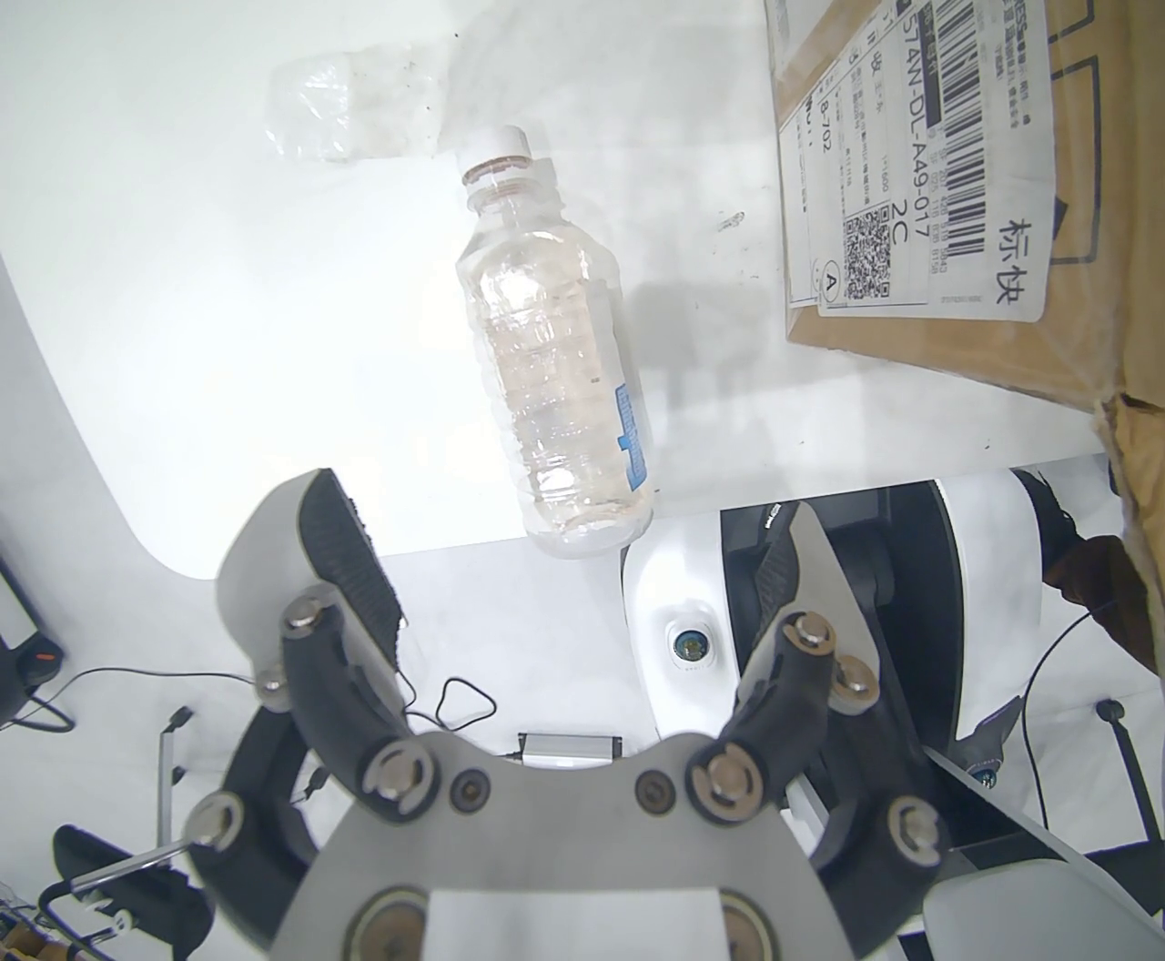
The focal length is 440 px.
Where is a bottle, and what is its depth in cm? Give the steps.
Pixel: (543, 298)
Edge pixels: (502, 128), (606, 550)
Span in the image = √((606 − 502)² + (550 − 128)²) = 435 px
Physical span ≈ 17.8 cm
Distance = focal length × physical span ÷ span in the image = 440 × 17.8 ÷ 435 = 18.0 cm
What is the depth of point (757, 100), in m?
0.181
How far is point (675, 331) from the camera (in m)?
0.221
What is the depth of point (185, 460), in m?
0.276
